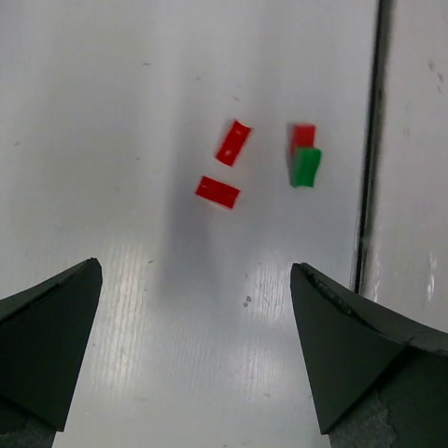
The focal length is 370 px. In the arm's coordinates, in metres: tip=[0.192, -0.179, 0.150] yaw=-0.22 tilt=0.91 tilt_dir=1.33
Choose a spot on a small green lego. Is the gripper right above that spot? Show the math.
Small green lego: at (307, 158)
Spot straight below the gripper: (199, 253)
Offset right in the picture ≈ 0.082 m
Offset up in the picture ≈ 0.075 m
Picture right, in the arm's axes = (cos(yaw), sin(yaw)) = (cos(-0.22), sin(-0.22)) = (0.976, -0.218)
Picture up, in the arm's axes = (-sin(yaw), cos(yaw)) = (0.218, 0.976)
Move = offset right × picture right + offset up × picture up = 0.082 × (0.976, -0.218) + 0.075 × (0.218, 0.976) = (0.096, 0.055) m
Goal = tip + move = (0.192, -0.179) + (0.096, 0.055) = (0.288, -0.124) m
Length of the move = √(0.096² + 0.055²) = 0.111 m
Lined up (within 0.02 m)? 0.111 ≥ 0.02, so no
